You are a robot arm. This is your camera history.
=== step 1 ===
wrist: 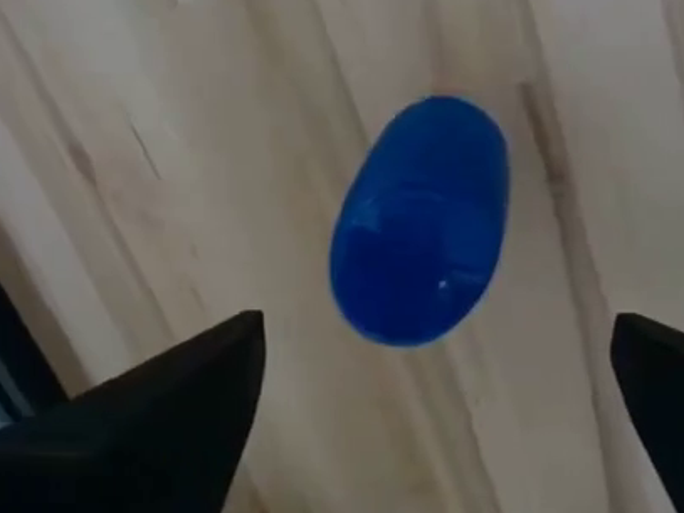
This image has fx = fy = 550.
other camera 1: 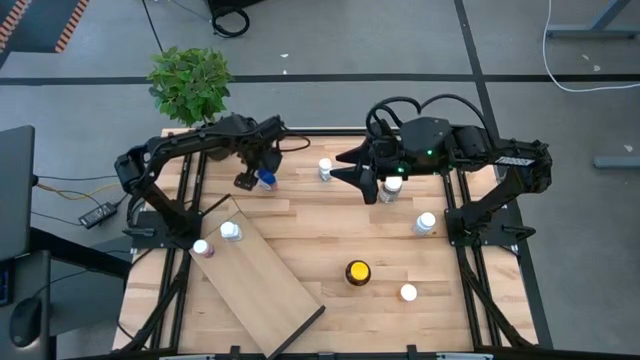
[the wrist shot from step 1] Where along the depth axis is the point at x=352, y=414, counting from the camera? Around 9.9 in.
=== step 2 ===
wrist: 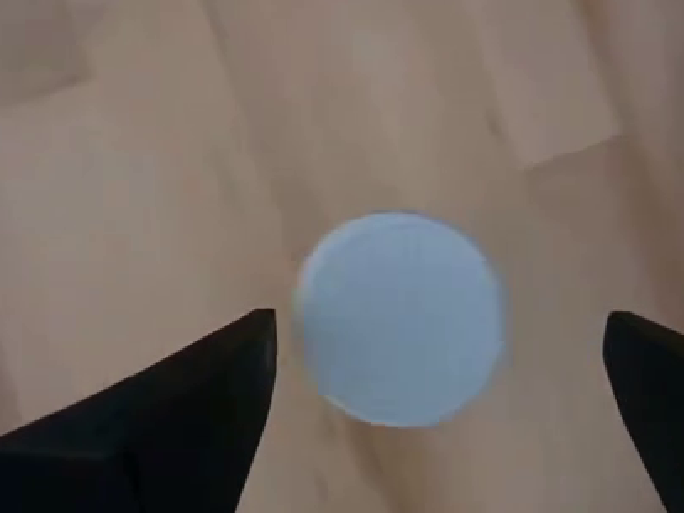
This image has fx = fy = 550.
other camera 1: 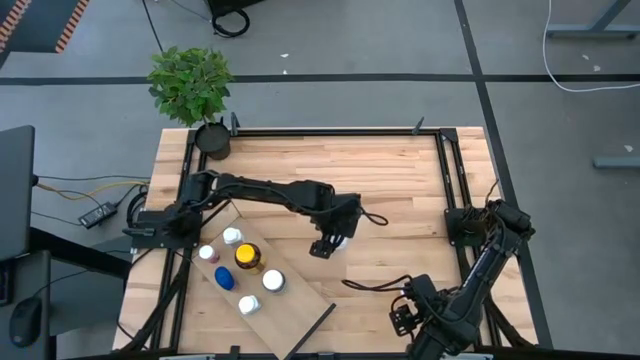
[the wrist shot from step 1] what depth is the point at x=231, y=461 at Roughly 3.6 in from the viewpoint.
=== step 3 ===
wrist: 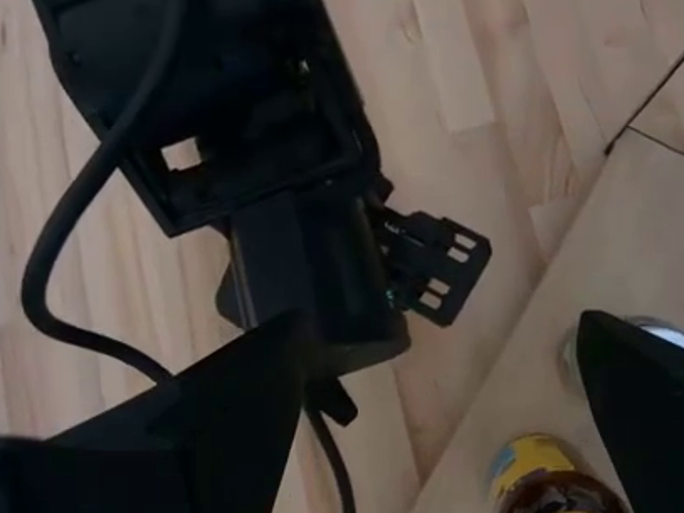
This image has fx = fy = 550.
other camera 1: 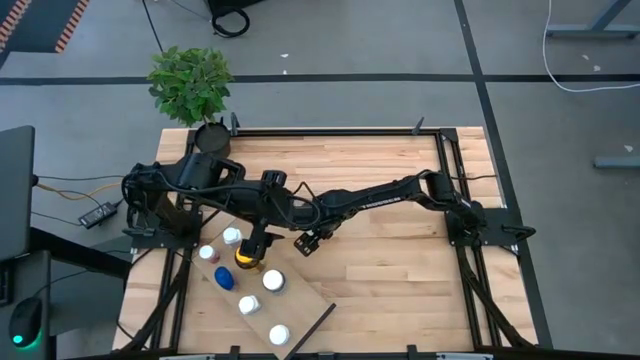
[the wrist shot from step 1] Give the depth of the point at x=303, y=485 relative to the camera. It's about 10.6 in away.
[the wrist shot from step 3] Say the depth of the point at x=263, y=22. 6.3 in.
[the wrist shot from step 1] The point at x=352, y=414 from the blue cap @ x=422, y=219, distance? Looks like 6.1 in.
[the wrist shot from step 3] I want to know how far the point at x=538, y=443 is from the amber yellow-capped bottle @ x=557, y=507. They're about 3.5 in apart.
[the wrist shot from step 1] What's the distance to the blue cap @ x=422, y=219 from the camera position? Somewhere near 4.7 in.
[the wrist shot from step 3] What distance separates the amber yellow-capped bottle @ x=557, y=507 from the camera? The camera is 10.1 in from the amber yellow-capped bottle @ x=557, y=507.
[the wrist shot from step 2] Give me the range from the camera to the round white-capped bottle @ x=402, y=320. Roughly 4.3 in from the viewpoint.
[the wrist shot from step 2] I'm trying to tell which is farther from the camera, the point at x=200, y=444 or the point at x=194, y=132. The point at x=194, y=132.
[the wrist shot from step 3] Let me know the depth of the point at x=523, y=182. Depth: 17.2 in.
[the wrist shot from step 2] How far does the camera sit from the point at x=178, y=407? About 2.7 in.
